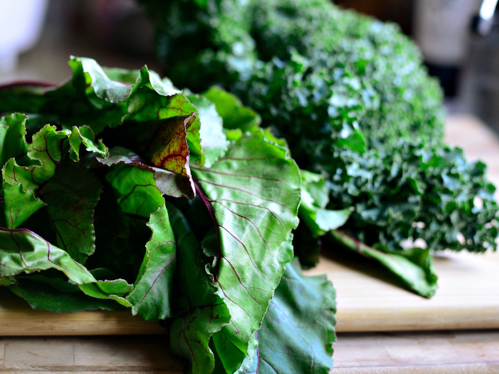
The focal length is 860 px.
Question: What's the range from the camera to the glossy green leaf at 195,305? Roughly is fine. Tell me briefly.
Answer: Depth: 43 cm.

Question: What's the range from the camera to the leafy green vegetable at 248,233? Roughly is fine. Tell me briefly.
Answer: Depth: 44 cm.

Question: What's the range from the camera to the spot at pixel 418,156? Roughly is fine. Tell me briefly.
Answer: Depth: 52 cm.

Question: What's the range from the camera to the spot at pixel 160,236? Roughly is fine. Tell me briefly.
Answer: Depth: 44 cm.

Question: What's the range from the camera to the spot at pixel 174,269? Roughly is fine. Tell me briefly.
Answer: Depth: 45 cm.

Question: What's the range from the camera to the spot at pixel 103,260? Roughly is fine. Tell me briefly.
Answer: Depth: 46 cm.

